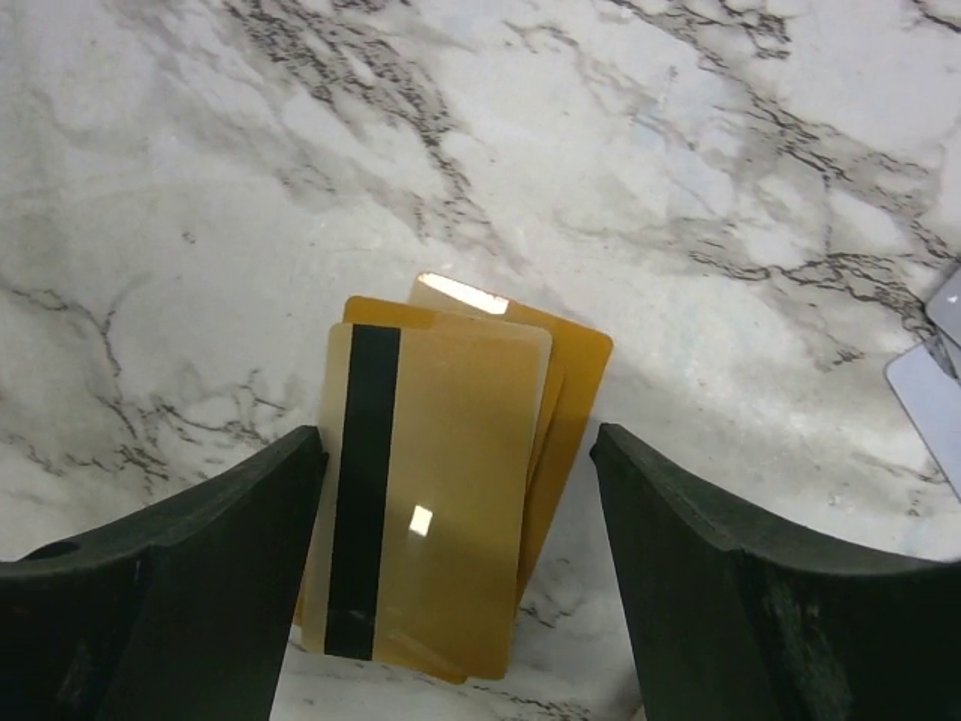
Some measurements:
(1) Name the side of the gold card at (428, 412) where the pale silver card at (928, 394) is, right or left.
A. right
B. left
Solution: A
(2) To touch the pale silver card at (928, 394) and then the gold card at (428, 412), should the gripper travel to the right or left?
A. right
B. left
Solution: B
